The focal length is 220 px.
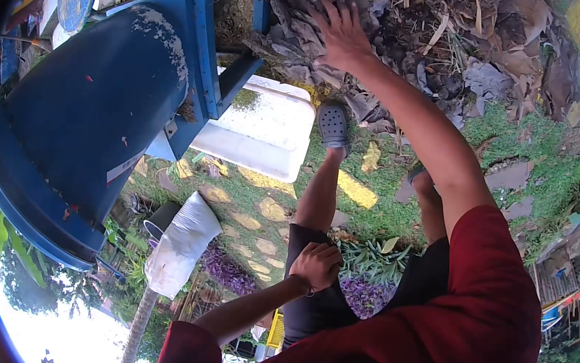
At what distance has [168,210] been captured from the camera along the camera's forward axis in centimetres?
184.8

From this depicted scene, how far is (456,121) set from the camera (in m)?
0.616

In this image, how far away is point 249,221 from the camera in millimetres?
1707

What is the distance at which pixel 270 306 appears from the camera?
1.388 feet

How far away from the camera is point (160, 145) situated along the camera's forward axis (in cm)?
44.2

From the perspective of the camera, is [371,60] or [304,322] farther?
[304,322]

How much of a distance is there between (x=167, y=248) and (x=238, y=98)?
3.970 feet

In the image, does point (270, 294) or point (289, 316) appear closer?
point (270, 294)

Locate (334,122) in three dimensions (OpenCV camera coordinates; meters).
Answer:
(0.162, -0.218, 0.784)

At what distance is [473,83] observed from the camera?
0.427m

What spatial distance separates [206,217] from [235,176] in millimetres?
583

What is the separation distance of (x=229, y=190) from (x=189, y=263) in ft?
2.101

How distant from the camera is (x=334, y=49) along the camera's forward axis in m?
0.373

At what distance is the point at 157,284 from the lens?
4.141 ft

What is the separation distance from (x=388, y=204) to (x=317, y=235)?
71.1cm

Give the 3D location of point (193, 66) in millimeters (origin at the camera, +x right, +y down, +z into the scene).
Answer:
(-187, -212, 350)

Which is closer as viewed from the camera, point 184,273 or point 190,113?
point 190,113

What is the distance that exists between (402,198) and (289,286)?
0.820 metres

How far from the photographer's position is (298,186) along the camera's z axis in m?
1.206

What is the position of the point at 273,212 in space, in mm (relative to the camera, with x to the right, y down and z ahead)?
(-109, 211, 1490)

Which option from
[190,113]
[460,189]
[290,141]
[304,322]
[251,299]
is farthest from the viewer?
[290,141]

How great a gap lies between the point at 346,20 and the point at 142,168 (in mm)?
1874

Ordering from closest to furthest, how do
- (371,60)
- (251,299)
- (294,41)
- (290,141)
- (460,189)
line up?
(460,189) → (371,60) → (251,299) → (294,41) → (290,141)
